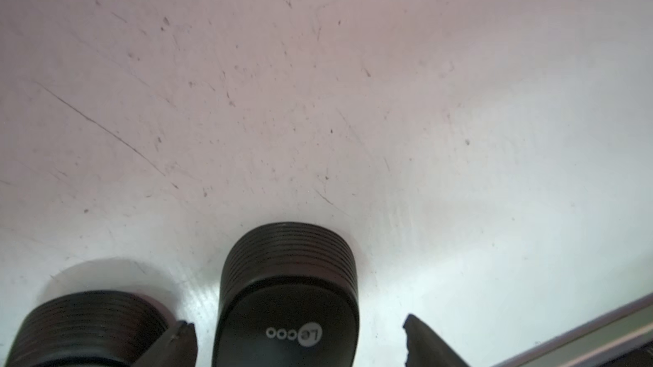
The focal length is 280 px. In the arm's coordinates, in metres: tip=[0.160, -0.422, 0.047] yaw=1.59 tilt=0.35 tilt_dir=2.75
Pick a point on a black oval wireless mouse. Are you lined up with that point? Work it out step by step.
Black oval wireless mouse: at (288, 309)
Spot straight below the gripper: (293, 320)
Error right in the image ≈ -0.001 m
Error up in the image ≈ 0.004 m
Image right, in the arm's axes = (cos(yaw), sin(yaw)) = (cos(1.59), sin(1.59)) = (-0.019, 1.000)
Image up, in the arm's axes = (-sin(yaw), cos(yaw)) = (-1.000, -0.019)
Move = error right × image right + error up × image up = -0.001 × (-0.019, 1.000) + 0.004 × (-1.000, -0.019) = (-0.004, -0.001) m
Goal = tip + move = (0.160, -0.422) + (-0.004, -0.001) = (0.156, -0.423) m
Distance to move = √((-0.004)² + (-0.001)²) = 0.004 m
Lined up (within 0.02 m)? 0.004 < 0.02, so yes
